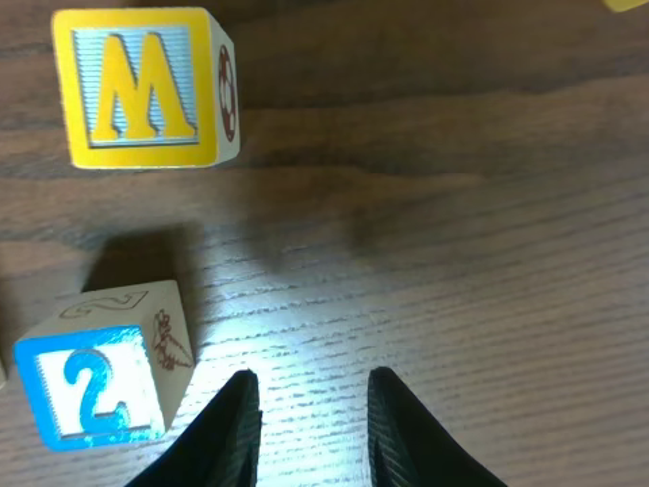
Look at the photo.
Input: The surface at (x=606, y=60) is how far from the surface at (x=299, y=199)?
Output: Approximately 8.9 centimeters
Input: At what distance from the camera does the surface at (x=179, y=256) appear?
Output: Approximately 12.3 centimeters
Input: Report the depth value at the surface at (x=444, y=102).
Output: Approximately 11.7 centimeters
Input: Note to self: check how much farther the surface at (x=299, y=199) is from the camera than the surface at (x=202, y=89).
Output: Approximately 3.6 centimeters
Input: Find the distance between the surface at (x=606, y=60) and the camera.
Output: Approximately 11.6 centimeters
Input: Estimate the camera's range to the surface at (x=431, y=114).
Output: Approximately 11.7 centimeters
